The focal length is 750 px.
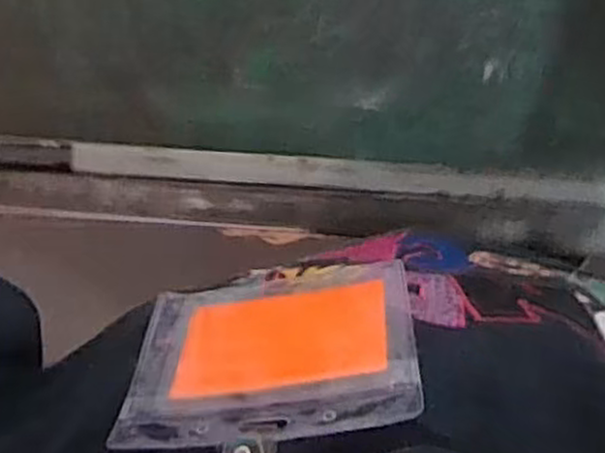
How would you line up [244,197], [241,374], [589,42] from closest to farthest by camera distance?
1. [241,374]
2. [589,42]
3. [244,197]

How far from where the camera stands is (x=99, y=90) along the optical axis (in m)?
0.819

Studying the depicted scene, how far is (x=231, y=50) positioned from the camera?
2.606 ft

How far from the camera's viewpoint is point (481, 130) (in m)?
0.749

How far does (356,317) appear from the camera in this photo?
0.284m

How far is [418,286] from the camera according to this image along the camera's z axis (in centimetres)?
33.0

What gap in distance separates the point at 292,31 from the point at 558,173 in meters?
0.310

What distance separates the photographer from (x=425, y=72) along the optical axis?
75.6 cm

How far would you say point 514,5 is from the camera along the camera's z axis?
72.9 centimetres

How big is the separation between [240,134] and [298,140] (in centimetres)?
6.5

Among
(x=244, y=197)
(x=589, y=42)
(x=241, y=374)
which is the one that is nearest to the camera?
(x=241, y=374)

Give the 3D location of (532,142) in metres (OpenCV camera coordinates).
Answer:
(0.231, -0.085, 0.739)

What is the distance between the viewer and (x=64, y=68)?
2.676 feet

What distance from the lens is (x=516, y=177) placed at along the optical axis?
0.745m

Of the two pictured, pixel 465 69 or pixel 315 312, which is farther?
pixel 465 69

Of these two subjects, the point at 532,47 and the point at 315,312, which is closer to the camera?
the point at 315,312

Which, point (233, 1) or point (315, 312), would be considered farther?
point (233, 1)

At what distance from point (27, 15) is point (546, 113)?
57.0 centimetres

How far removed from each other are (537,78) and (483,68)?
5.4 centimetres

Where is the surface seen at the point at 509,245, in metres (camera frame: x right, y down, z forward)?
(0.208, 0.017, 0.750)

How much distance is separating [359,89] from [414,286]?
474mm

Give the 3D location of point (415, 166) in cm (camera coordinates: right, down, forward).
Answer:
(11.7, -6.4, 76.7)

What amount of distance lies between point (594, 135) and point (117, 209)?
1.649 feet
